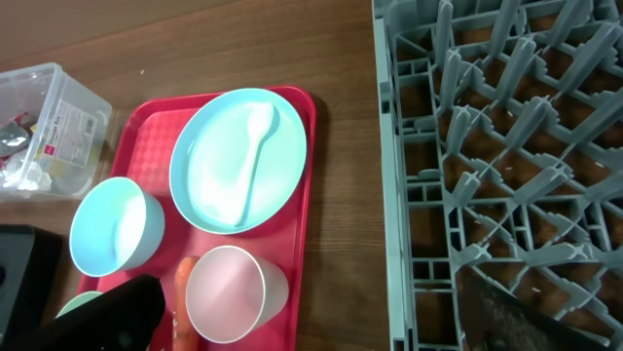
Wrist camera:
1. Which side of the white spoon at pixel x=263, y=113 is the light blue bowl at pixel x=118, y=225 on in the image, left or right?
left
2. Determine whether the light blue plate at pixel x=212, y=141 lies to the right or left of the gripper in image coordinates.
left
3. which way from the pink cup at pixel x=237, y=289 are the jaws in the image, right or left?
right
4. Picture-wise, does getting the light blue plate at pixel x=212, y=141 to the pink cup at pixel x=237, y=289 require moving it down or up?
down
5. In the camera image, is the pink cup at pixel x=237, y=289 up or down from the light blue bowl at pixel x=118, y=225?
down
6. In the image, is the white spoon at pixel x=263, y=113 up or down from the pink cup at pixel x=237, y=289?
up
